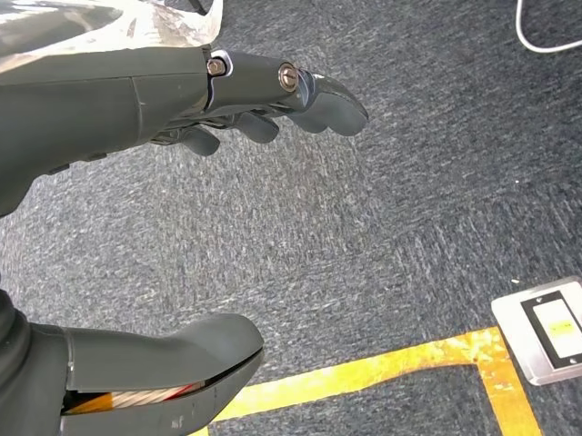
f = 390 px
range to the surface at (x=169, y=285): 75.1 cm
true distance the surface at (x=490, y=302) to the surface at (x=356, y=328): 19.1 cm
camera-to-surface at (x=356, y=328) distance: 61.2 cm
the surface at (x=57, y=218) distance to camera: 93.7 cm
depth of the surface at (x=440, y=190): 65.7 cm
